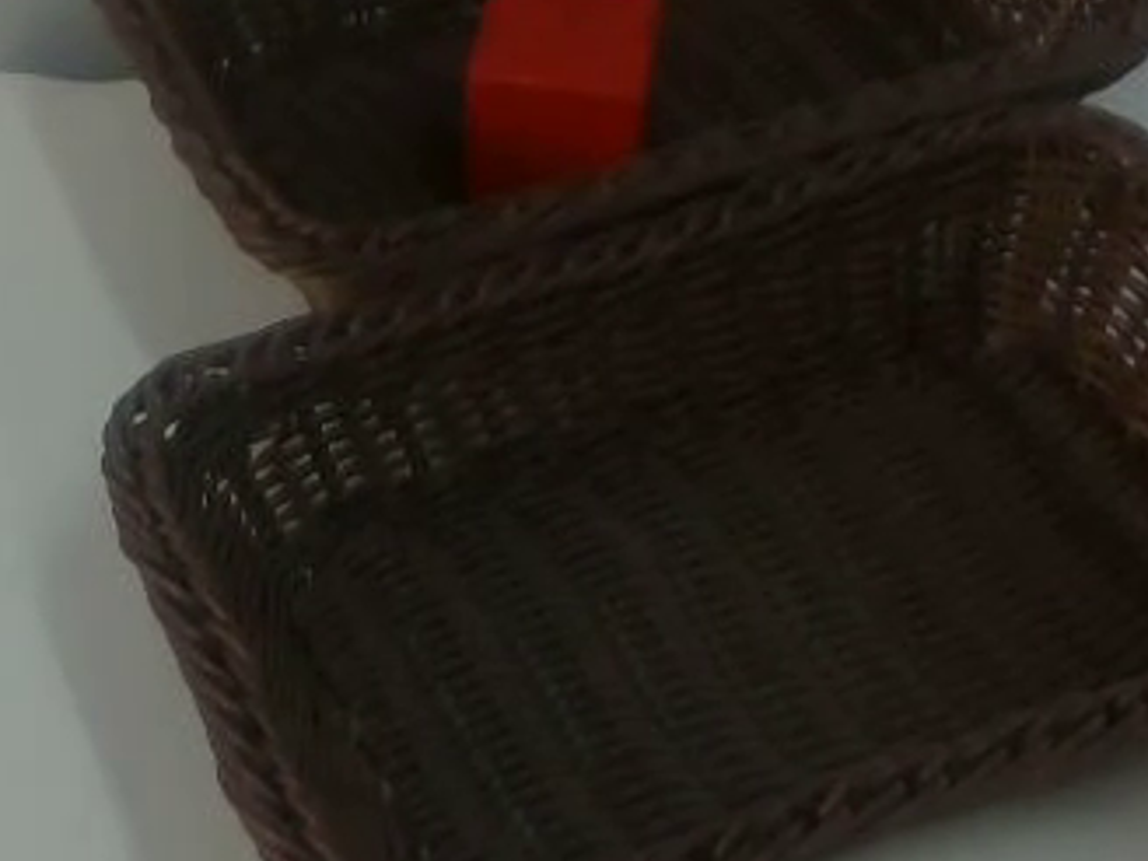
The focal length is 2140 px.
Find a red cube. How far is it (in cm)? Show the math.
Location: (568, 47)
Edges: (469, 80), (647, 98)
Size in the image = √((647 − 469)² + (98 − 80)²) = 179 px
Actual size ≈ 4.9 cm
Depth = focal length × actual size ÷ size in the image = 2140 × 4.9 ÷ 179 = 58.6 cm
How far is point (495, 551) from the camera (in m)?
0.56
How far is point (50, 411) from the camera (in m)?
0.62
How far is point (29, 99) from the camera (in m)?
0.71
